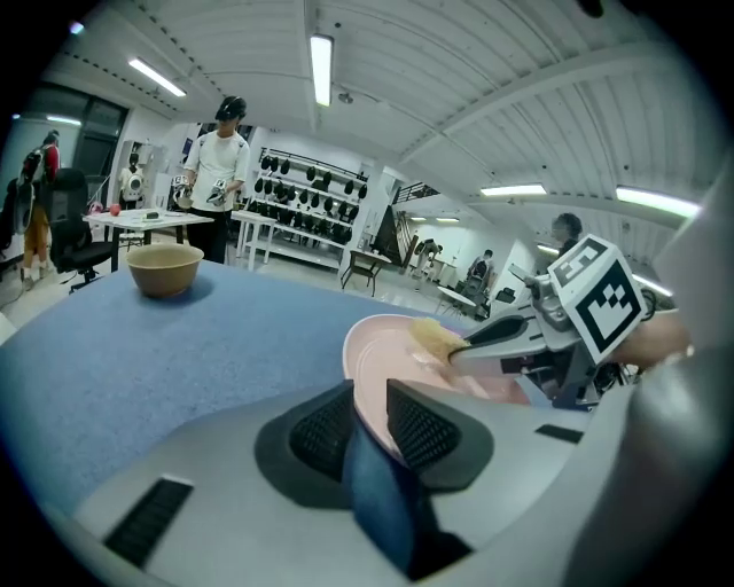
- the spot at (372, 260) distance to camera: 2.68 meters
- distance from camera to the spot at (275, 289): 0.29 meters
- the spot at (274, 145) distance to camera: 5.40 meters
- depth of the spot at (364, 358): 0.19 meters
- the spot at (436, 276) z distance from camera: 4.91 meters
- closest to lens, the spot at (333, 153) or the spot at (416, 212): The spot at (416, 212)
